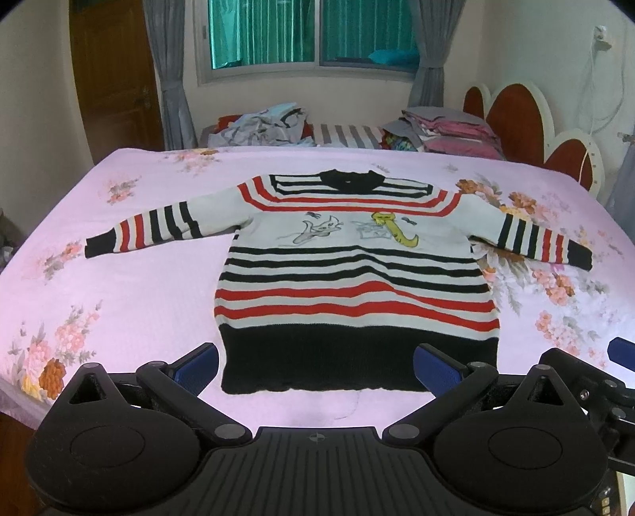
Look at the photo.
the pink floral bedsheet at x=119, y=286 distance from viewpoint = 17in
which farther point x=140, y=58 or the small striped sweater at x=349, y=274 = point x=140, y=58
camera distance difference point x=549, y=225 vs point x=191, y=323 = 8in
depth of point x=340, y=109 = 75in
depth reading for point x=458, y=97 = 70in
